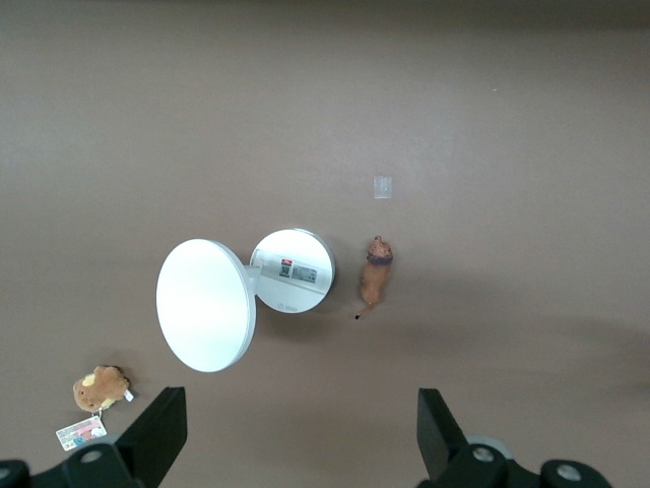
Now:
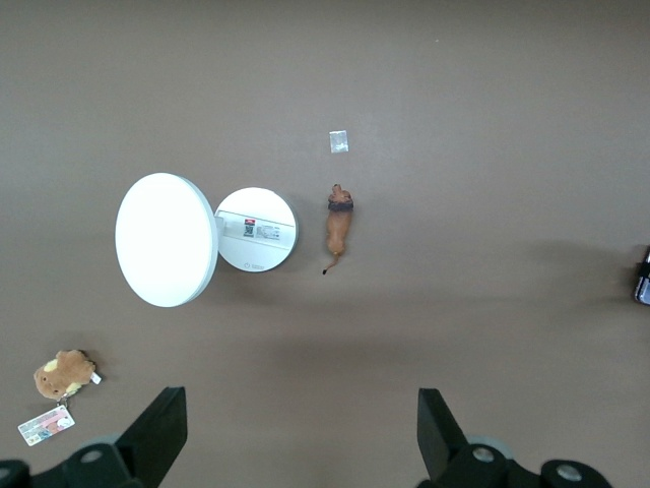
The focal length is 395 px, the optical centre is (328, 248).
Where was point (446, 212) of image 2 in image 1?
[489, 268]
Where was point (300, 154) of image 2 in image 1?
[342, 196]
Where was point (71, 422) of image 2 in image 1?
[103, 432]
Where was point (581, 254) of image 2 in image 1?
[634, 325]
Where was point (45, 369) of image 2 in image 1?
[83, 383]
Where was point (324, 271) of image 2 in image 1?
[357, 317]
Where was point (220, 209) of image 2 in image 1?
[258, 249]
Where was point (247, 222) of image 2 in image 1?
[284, 262]
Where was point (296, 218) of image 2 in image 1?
[332, 261]
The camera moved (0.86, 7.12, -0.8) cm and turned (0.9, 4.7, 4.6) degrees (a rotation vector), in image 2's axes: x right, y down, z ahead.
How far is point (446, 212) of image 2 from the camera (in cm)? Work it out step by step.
Match in image 1: (489, 268)
Lens distortion: small
Corrected for the turn = (489, 268) rotated by (-0.9, -4.7, -4.6) degrees = (454, 262)
Parallax in y = 262 − 212 = 50 px
Pixels from centre = 262 − 248 = 14 px
Depth = (focal length × move down − pixels from centre × move ahead) / parallax = (395 × 7.12 − 14 × (-0.8)) / 50 = (2812.4 − (-11.2)) / 50 = 2823.6 / 50 = 56.5 cm
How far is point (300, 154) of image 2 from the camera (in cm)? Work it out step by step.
Match in image 1: (342, 196)
Lens distortion: small
Corrected for the turn = (342, 196) rotated by (-0.9, -4.7, -4.6) degrees = (306, 203)
Parallax in y = 203 − 154 = 49 px
Pixels from centre = 203 − 248 = -45 px
Depth = (focal length × move down − pixels from centre × move ahead) / parallax = (395 × 7.12 − (-45) × (-0.8)) / 49 = (2812.4 − 36) / 49 = 2776.4 / 49 = 56.7 cm
